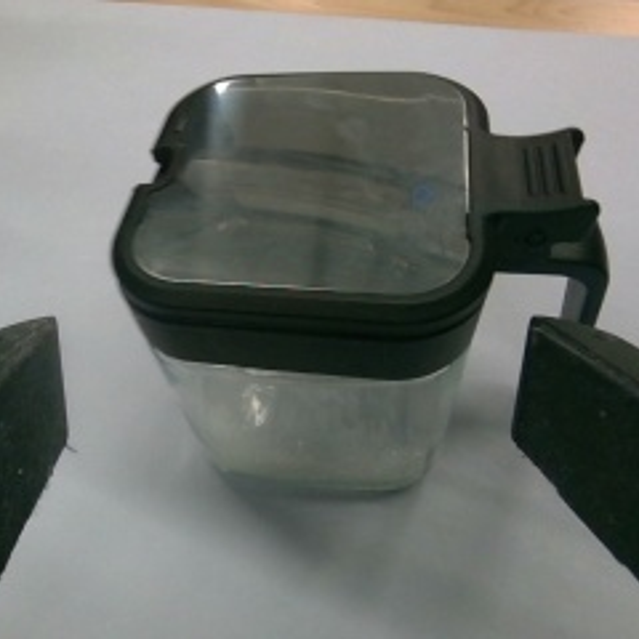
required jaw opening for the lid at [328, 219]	9.2 centimetres.
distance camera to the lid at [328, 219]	11.3 centimetres.
